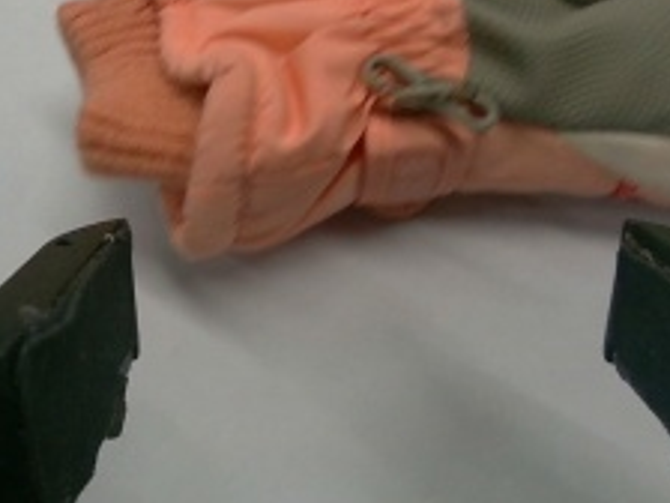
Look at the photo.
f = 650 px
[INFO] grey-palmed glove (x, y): <518, 73>
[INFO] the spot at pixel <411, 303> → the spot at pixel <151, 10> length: 9 cm
